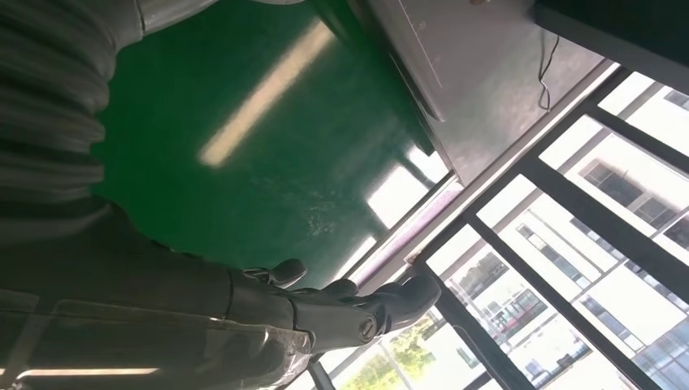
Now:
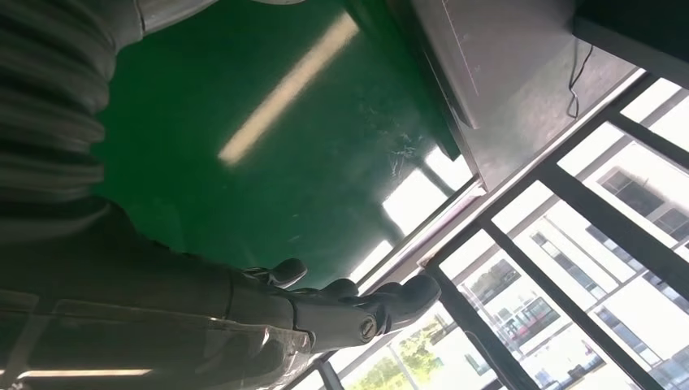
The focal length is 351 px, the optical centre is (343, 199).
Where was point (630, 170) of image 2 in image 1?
[610, 162]
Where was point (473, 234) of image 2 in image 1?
[459, 229]
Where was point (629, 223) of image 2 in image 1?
[610, 214]
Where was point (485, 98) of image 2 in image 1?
[451, 90]
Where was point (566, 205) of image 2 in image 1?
[549, 198]
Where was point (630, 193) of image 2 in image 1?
[611, 185]
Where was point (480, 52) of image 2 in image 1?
[441, 43]
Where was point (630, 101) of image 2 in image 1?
[607, 95]
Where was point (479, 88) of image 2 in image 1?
[444, 80]
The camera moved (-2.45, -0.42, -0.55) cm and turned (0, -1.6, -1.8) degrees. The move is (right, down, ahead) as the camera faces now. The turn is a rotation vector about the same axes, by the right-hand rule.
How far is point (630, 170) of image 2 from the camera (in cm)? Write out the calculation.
Same point in image 1: (610, 162)
Lens distortion: small
Corrected for the turn = (610, 162) rotated by (0, 1.6, 1.8) degrees = (627, 170)
Parallax in x = 627 - 630 = -3 px, too small to triangulate
Estimated depth ≈ 205.3 cm
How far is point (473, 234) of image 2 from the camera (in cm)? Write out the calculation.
Same point in image 1: (459, 229)
Lens distortion: small
Corrected for the turn = (459, 229) rotated by (0, 1.6, 1.8) degrees = (469, 233)
Parallax in x = 469 - 473 = -4 px, too small to triangulate
Estimated depth ≈ 236.7 cm
